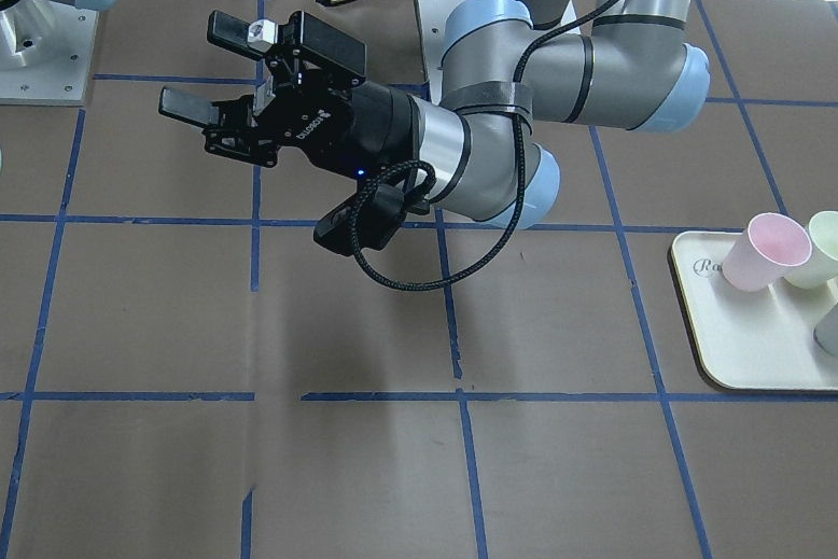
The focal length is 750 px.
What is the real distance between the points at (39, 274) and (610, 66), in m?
0.675
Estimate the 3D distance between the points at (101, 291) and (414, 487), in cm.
43.4
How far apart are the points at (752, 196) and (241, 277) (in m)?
0.712
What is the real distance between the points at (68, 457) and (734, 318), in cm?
80.9
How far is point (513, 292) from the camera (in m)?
0.937
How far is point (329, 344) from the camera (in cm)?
88.9
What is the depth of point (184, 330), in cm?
89.1
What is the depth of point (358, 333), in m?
0.900
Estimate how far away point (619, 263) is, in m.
0.966
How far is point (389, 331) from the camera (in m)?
0.901
